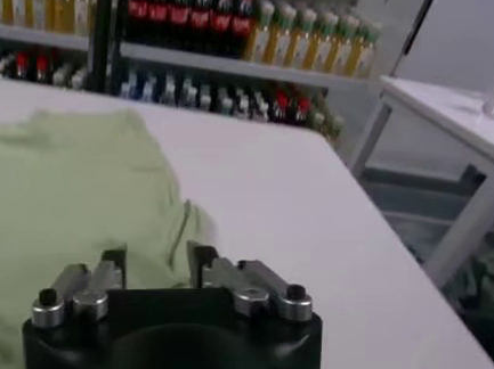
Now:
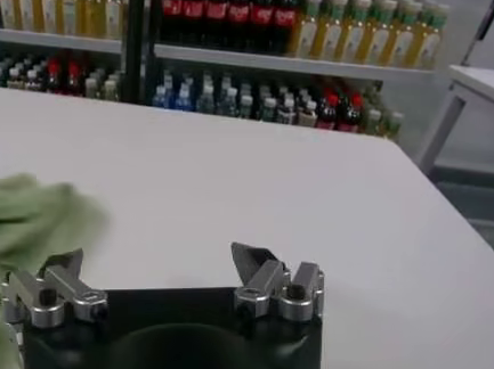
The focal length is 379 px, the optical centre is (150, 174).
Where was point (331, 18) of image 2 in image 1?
[281, 28]
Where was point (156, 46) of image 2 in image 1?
[122, 45]
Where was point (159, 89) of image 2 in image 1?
[123, 86]
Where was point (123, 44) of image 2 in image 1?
[91, 42]
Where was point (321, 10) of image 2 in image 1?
[273, 21]
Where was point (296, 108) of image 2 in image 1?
[250, 109]
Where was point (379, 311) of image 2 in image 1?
[290, 257]
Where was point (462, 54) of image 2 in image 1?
[391, 66]
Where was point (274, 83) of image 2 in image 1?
[231, 85]
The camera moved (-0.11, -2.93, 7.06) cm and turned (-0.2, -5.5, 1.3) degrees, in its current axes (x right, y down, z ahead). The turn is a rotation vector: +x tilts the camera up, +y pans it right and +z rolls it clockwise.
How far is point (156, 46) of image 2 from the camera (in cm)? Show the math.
Match in image 1: (122, 45)
Lens distortion: small
With the camera's turn undone = (122, 45) rotated by (0.2, 5.5, -1.3) degrees = (155, 44)
Parallax in y = 44 - 46 = -2 px, too small to triangulate
Depth: about 123.1 cm
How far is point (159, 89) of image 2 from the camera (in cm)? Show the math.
Match in image 1: (123, 86)
Lens distortion: small
With the camera's turn undone = (123, 86) rotated by (0.2, 5.5, -1.3) degrees = (157, 85)
Parallax in y = 85 - 89 = -4 px, too small to triangulate
Depth: about 135.2 cm
